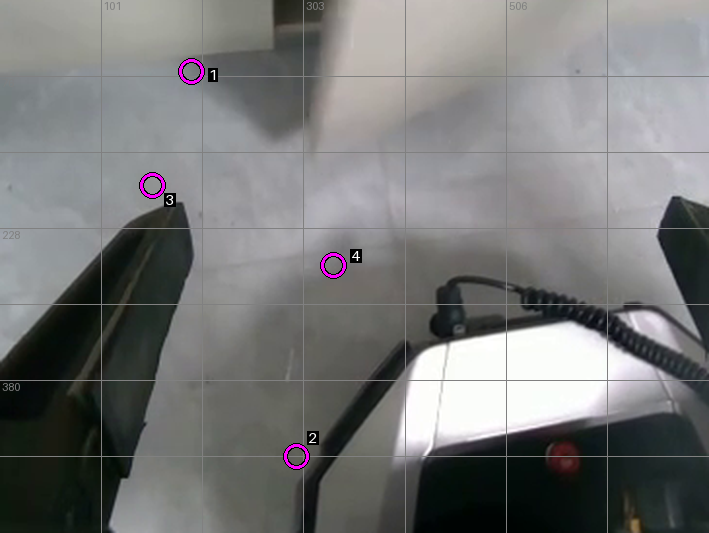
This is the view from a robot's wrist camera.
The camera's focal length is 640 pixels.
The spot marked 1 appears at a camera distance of seventy-nine centimetres.
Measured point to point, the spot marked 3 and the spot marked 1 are fifteen centimetres apart.
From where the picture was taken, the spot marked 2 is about seventy-six centimetres away.
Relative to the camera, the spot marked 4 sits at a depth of seventy-nine centimetres.
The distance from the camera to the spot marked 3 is seventy-seven centimetres.
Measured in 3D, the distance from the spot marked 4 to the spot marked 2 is twenty-three centimetres.
